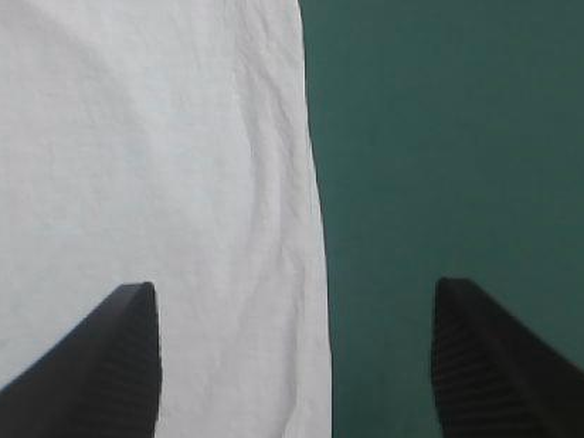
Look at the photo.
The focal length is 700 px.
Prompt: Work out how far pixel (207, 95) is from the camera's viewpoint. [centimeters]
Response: 39.3 cm

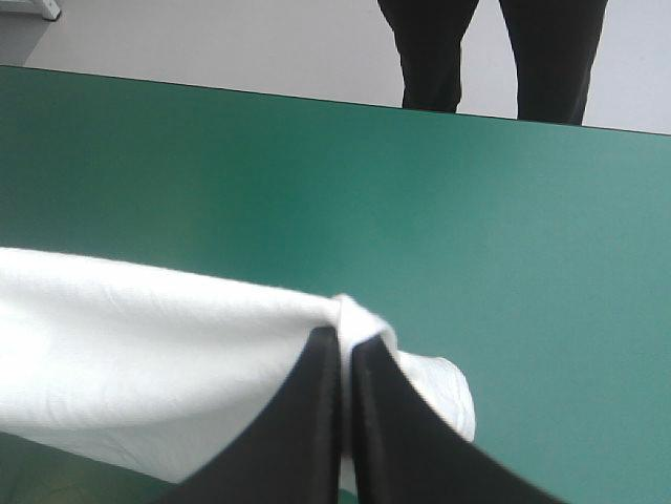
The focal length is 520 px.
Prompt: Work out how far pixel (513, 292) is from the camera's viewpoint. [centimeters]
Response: 49.9 cm

